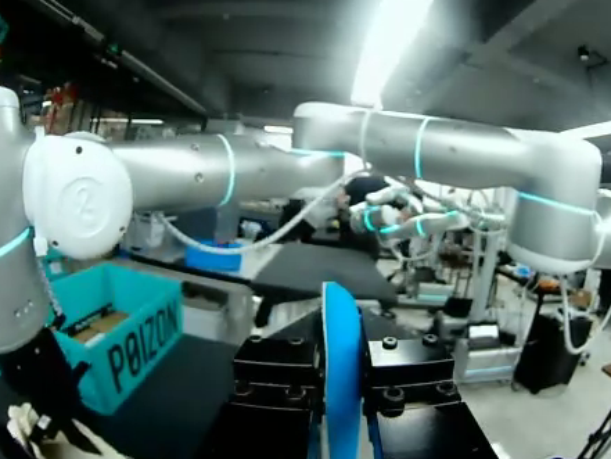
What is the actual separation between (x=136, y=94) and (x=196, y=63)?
1225 millimetres

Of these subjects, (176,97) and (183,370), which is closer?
(183,370)

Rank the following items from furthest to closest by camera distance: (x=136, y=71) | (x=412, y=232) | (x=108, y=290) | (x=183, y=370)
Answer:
(x=136, y=71), (x=412, y=232), (x=108, y=290), (x=183, y=370)

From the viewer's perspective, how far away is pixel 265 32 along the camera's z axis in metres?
3.48

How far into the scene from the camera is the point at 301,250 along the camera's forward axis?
2253 mm

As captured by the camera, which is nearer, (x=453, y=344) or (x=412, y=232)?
(x=412, y=232)

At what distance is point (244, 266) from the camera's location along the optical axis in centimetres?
163.3

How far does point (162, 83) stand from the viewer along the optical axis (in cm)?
405.9

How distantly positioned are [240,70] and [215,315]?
4827mm

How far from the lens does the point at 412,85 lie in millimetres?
4124

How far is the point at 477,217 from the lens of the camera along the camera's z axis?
157.2cm

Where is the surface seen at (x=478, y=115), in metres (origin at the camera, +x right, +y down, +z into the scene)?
(3.208, -2.114, 4.488)

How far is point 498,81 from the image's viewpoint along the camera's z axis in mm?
3093

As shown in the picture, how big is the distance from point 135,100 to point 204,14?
2.43 meters

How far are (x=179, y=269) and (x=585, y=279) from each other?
526.8 centimetres

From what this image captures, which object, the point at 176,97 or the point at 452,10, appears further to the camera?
the point at 176,97

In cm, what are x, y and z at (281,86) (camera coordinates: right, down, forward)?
(-55.0, -291.4, 552.5)

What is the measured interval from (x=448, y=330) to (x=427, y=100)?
11.591 feet

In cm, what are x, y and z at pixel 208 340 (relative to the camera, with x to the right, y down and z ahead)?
(-27.8, 31.2, 75.4)

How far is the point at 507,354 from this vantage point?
1538mm

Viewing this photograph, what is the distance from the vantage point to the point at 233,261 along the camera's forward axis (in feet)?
5.10

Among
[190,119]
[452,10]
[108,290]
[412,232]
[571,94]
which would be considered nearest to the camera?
[108,290]

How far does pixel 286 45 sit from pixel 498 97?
3458 mm
